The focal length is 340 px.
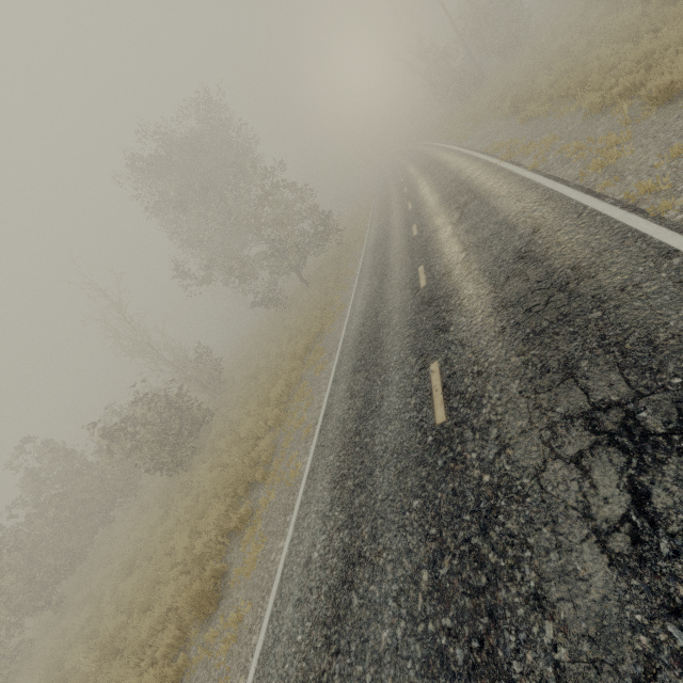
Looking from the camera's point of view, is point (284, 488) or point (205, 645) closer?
point (205, 645)

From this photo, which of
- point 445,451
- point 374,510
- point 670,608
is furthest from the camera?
point 374,510

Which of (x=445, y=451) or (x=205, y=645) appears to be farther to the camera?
(x=205, y=645)

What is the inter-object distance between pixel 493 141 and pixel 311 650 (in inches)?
721

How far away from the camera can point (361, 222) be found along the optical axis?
102ft

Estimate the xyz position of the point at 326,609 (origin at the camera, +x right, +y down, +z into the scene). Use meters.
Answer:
(-0.20, 3.52, 4.48)

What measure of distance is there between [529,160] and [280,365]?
12.3m

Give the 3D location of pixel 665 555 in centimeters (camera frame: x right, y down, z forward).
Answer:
(235, 155, 248)

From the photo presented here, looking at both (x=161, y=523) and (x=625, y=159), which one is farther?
(x=161, y=523)

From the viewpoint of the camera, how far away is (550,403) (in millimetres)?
3996

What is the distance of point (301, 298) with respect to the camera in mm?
27562

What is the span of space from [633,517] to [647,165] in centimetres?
635

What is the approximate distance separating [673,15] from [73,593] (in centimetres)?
3152

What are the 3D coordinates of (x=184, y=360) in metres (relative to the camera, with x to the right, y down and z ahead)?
(-11.06, 1.31, 23.98)

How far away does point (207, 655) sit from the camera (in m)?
5.96

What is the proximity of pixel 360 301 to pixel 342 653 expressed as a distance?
1077cm

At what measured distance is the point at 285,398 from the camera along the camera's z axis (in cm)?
1259

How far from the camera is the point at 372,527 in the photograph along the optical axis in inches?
188

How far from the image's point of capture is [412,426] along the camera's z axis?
18.4 ft

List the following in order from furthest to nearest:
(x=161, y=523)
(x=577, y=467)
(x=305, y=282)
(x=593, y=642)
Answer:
(x=305, y=282) → (x=161, y=523) → (x=577, y=467) → (x=593, y=642)

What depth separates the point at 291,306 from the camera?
26656 mm

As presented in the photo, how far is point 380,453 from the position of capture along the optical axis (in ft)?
19.0

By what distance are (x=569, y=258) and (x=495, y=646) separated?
5334mm
